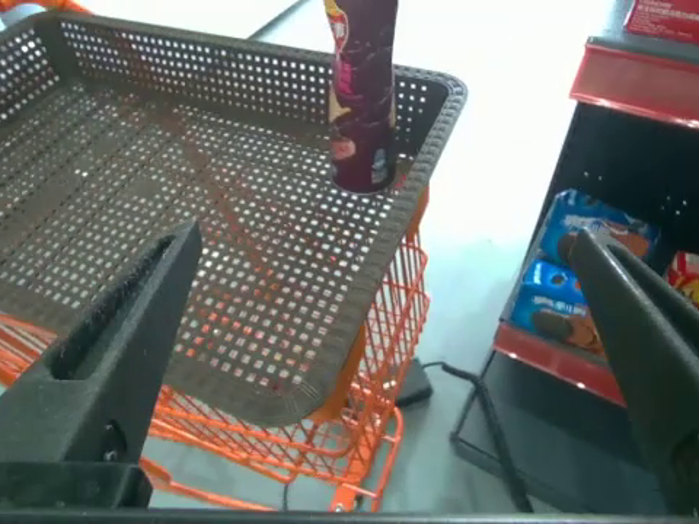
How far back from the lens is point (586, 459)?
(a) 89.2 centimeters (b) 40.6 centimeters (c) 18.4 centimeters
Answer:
(a) 89.2 centimeters
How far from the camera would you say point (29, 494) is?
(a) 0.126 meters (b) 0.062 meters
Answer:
(b) 0.062 meters
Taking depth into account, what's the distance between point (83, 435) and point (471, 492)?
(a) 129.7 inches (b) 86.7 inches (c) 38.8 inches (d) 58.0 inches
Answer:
(c) 38.8 inches
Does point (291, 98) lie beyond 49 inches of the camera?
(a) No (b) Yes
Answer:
(a) No
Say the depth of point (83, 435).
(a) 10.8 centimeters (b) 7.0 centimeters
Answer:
(b) 7.0 centimeters
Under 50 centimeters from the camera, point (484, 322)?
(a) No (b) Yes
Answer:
(a) No
